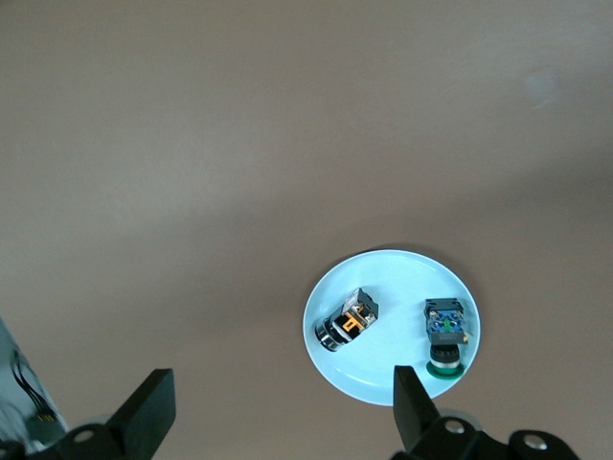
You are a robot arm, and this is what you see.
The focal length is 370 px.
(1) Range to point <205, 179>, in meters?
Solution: Roughly 0.399 meters.
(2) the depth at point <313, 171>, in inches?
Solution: Roughly 14.9 inches.
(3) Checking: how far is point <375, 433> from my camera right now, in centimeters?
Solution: Roughly 44.8 centimeters.
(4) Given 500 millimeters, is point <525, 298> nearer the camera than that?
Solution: Yes.
